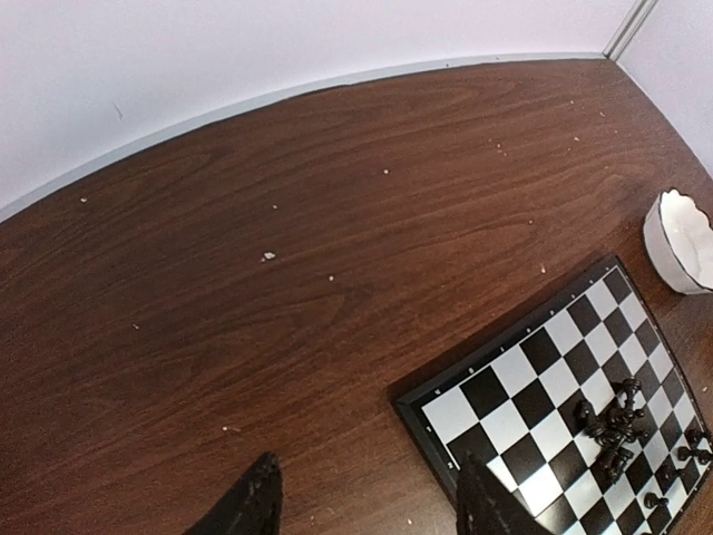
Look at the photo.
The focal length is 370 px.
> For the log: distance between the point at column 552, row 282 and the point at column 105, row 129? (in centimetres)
Between the point at column 552, row 282 and the point at column 105, row 129, the distance is 48.3cm.
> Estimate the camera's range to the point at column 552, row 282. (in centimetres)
The depth of the point at column 552, row 282 is 33.0cm.
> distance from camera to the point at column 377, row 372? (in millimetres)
The distance from the camera to the point at column 377, row 372 is 278mm.
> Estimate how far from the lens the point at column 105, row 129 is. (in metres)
In this image, the depth of the point at column 105, row 129 is roughly 0.311m.
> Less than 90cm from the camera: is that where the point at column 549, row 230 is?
Yes.
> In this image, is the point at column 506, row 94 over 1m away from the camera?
No.
